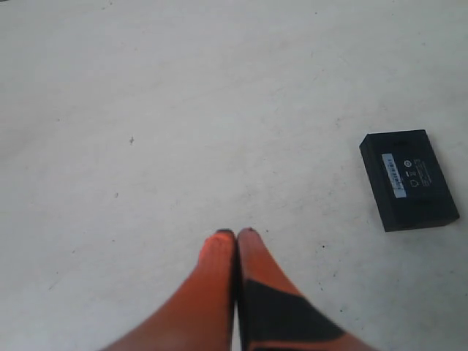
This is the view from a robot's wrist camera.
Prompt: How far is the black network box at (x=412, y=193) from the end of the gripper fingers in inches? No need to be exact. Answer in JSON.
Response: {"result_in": 9}

